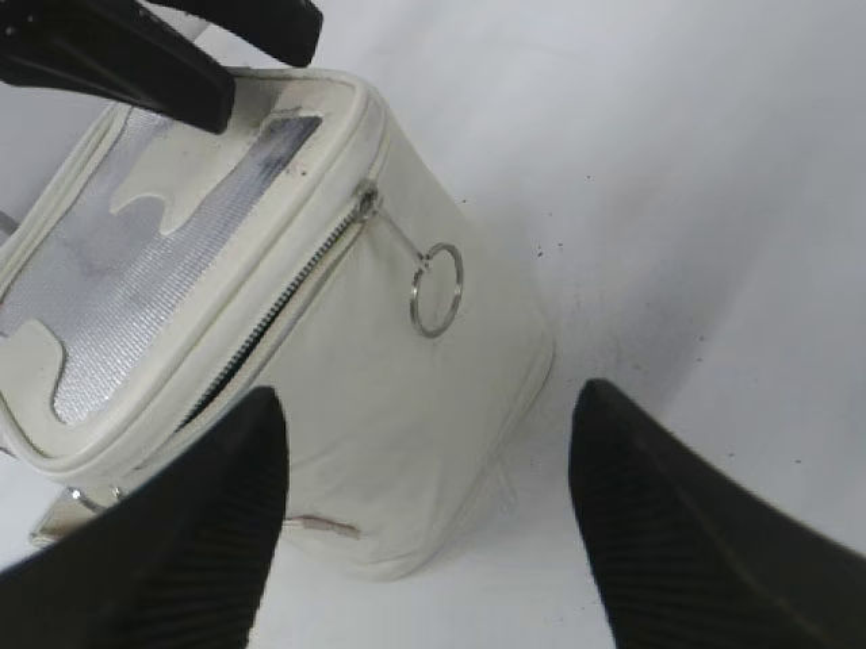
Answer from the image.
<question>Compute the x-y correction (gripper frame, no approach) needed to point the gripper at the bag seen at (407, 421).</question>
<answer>left: 0.006 meters, then down: 0.069 meters</answer>
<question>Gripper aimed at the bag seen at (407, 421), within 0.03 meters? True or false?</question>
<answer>false</answer>
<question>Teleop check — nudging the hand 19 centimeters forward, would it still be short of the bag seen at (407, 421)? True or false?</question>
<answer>false</answer>
